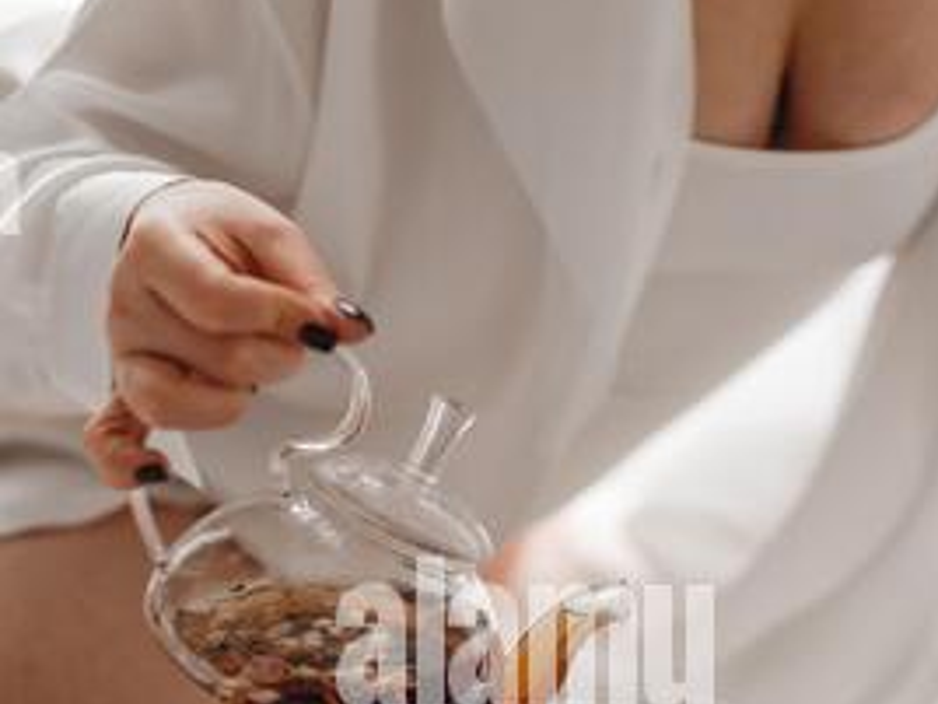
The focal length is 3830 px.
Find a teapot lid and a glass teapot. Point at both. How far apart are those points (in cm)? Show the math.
Teapot lid: at (411, 492), depth ≈ 142.3 cm
Glass teapot: at (362, 607), depth ≈ 140.7 cm
Offset in the image plane ≈ 4.7 cm
Depth offset = 142.3 - 140.7 = 1.6 cm
Straight-line distance = √(offset in the image plane² + depth offset²) = √(4.7² + 1.6²) = 5.0 cm
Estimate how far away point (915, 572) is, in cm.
197.6
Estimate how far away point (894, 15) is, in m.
1.786
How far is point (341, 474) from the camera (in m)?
1.413
